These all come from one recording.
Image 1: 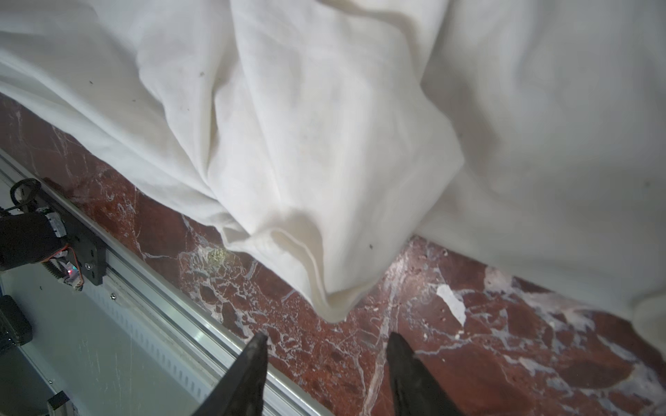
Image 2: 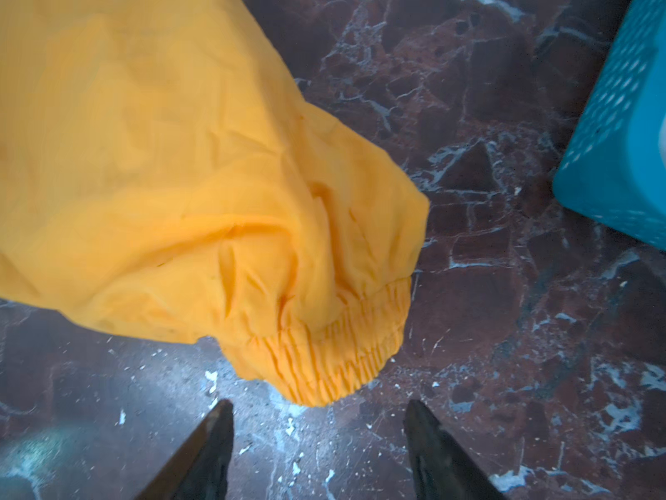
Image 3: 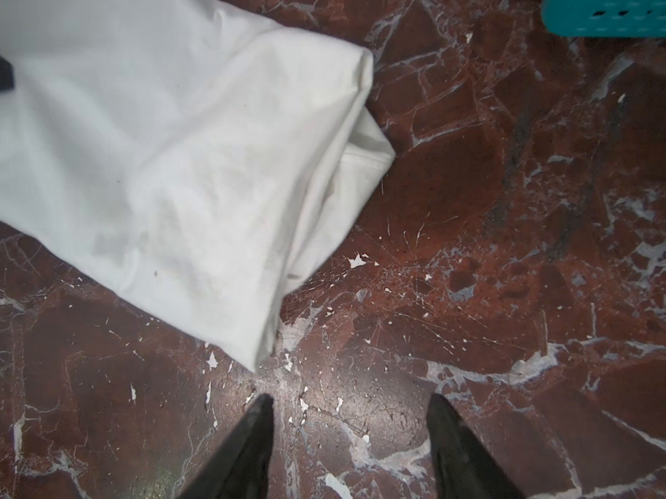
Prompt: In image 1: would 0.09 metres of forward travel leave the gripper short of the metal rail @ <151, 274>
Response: yes

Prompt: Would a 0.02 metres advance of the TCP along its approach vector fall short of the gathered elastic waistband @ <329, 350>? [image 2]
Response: yes

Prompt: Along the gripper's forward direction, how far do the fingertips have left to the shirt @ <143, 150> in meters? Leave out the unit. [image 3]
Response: 0.155

